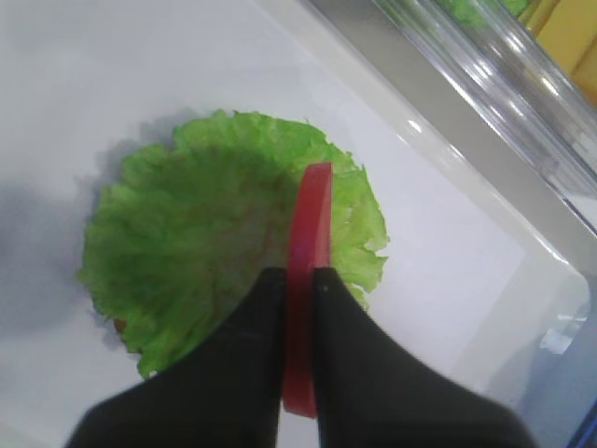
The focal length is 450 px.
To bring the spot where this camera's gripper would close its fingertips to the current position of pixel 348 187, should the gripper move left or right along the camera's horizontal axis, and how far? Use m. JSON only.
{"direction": "right", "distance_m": 0.020}

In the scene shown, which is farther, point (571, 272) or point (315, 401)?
point (571, 272)

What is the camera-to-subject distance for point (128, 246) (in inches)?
6.74

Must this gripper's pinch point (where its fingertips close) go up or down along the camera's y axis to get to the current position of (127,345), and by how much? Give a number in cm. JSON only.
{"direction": "down", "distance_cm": 2.6}

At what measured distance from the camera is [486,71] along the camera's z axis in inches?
7.53

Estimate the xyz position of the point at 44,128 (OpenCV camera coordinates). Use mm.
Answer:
(-99, -31, 176)

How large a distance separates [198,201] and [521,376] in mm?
201

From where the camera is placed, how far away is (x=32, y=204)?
0.581 feet

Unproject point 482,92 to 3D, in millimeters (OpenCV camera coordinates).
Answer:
(79, -51, 200)

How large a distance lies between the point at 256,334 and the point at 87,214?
12.7 centimetres

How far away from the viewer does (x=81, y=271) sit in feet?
0.548

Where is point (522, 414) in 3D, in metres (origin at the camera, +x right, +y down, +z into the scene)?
(0.123, 0.113, 0.254)

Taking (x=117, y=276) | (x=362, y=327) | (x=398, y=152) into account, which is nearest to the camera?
(x=362, y=327)

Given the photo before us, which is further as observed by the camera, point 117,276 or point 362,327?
point 117,276

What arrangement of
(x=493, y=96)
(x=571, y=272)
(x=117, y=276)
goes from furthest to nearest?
(x=571, y=272) → (x=493, y=96) → (x=117, y=276)

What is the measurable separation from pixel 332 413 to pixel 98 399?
0.514 feet

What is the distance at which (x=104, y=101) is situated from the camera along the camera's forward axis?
0.182 m

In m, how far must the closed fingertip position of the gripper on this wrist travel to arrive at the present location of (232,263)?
0.066

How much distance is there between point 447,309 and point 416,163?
0.252 feet

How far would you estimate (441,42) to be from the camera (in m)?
0.191

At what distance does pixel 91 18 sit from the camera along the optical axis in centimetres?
17.9

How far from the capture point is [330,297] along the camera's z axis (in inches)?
3.91

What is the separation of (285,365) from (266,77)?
13.2 centimetres

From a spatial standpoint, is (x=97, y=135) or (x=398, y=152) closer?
(x=97, y=135)

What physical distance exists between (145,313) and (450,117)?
16.1 centimetres

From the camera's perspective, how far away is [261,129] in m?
0.181

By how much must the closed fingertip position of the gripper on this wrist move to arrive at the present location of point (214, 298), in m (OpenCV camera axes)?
(-0.034, 0.010, 0.059)
